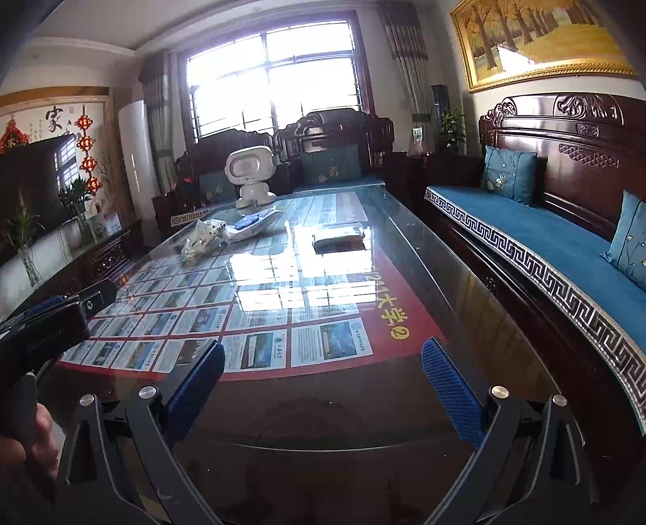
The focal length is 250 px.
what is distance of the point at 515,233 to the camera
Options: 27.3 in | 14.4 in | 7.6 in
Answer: 27.3 in
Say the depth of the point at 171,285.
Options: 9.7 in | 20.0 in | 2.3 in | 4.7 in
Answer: 20.0 in
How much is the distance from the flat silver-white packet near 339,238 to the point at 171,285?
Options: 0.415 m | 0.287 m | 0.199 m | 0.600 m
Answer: 0.415 m
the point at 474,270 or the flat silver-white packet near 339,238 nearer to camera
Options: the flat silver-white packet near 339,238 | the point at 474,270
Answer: the flat silver-white packet near 339,238
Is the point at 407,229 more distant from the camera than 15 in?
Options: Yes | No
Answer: Yes
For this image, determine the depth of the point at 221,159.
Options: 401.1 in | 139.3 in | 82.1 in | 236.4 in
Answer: 82.1 in
